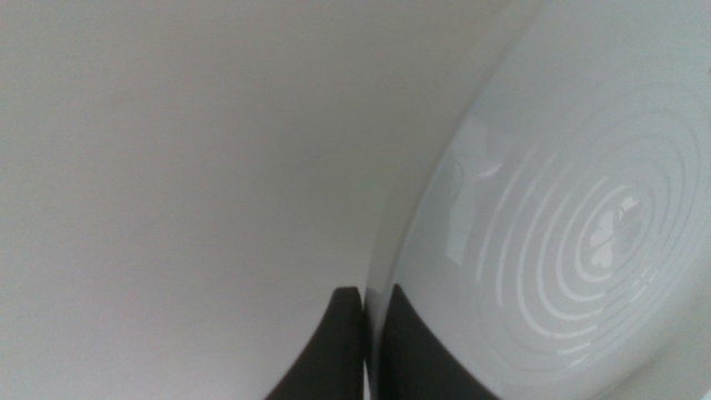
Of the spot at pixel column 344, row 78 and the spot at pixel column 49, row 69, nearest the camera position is the spot at pixel column 49, row 69.
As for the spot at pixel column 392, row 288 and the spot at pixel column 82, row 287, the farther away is the spot at pixel column 82, row 287.
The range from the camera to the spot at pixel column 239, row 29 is 16.1 cm.
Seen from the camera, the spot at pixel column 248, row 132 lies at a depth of 17.0 cm.
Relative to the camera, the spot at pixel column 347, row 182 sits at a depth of 18.4 cm.
